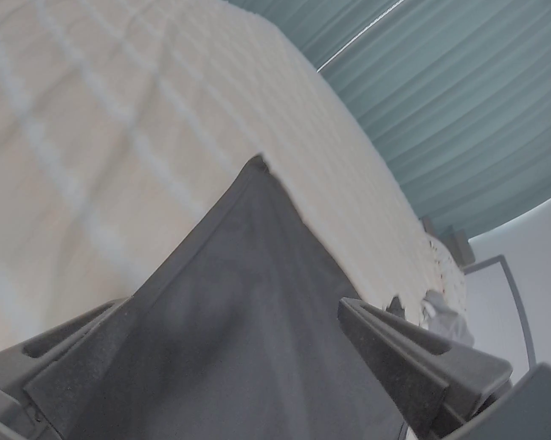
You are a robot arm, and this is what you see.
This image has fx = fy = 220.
<question>The surface at 424,92 vs the surface at 274,208, which is nearer the lens?
(a) the surface at 274,208
(b) the surface at 424,92</question>
<answer>a</answer>
<question>Determine whether the surface at 419,310 is positioned at a distance of less than 87 cm from the camera.
(a) No
(b) Yes</question>
<answer>b</answer>
<question>Please give distance of the surface at 333,165 from the surface at 424,92.
(a) 81.9 cm
(b) 123.5 cm
(c) 54.2 cm
(d) 35.9 cm</question>
<answer>b</answer>
<question>the depth at the surface at 305,139?
(a) 42.9 cm
(b) 20.1 cm
(c) 194.7 cm
(d) 91.4 cm</question>
<answer>a</answer>
<question>Give me the range from the camera to the surface at 417,310.
(a) 123.6 cm
(b) 256.7 cm
(c) 59.5 cm
(d) 533.4 cm</question>
<answer>c</answer>
<question>How far is the surface at 417,310 from the surface at 365,49?
(a) 138.7 cm
(b) 76.0 cm
(c) 41.6 cm</question>
<answer>a</answer>
